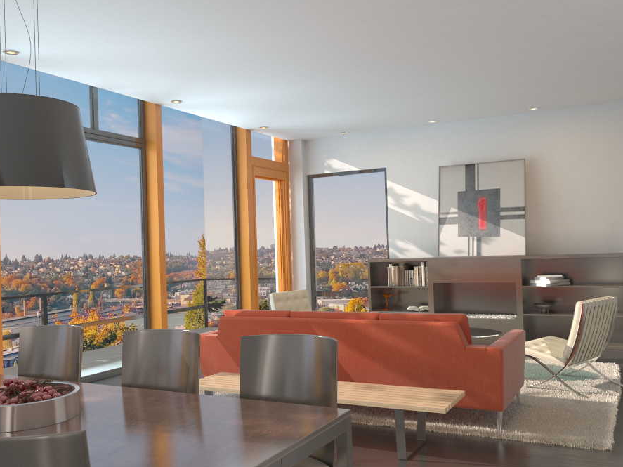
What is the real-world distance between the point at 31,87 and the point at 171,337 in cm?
419

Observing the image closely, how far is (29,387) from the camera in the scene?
2.44m

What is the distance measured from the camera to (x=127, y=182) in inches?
286

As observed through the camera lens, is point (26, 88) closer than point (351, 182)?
Yes

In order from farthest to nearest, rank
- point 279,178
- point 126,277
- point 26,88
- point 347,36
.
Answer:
point 279,178 → point 126,277 → point 26,88 → point 347,36

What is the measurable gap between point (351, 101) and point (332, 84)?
86 cm

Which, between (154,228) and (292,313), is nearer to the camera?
(292,313)

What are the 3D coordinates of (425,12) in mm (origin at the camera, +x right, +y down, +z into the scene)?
(880, -1712, 4847)

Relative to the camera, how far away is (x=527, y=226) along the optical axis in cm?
873

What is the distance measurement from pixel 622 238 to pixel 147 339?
7069mm

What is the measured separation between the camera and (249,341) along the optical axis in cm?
276

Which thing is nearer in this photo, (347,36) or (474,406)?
(474,406)

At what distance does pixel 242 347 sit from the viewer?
9.02 feet

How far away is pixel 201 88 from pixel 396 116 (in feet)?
9.82

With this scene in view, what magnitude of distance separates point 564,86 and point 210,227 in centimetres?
485

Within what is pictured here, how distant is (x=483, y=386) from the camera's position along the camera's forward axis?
429 cm

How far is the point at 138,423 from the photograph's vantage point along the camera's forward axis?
2316 millimetres

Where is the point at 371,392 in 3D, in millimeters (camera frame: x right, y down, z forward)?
(412, 1084, 4246)

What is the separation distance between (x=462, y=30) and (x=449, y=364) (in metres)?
2.80

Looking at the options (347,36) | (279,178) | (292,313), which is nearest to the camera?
(292,313)

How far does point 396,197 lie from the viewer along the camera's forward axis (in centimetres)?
962

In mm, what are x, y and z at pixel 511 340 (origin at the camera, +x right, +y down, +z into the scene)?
(1454, 781, 4533)

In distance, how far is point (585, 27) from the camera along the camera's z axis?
5332 mm
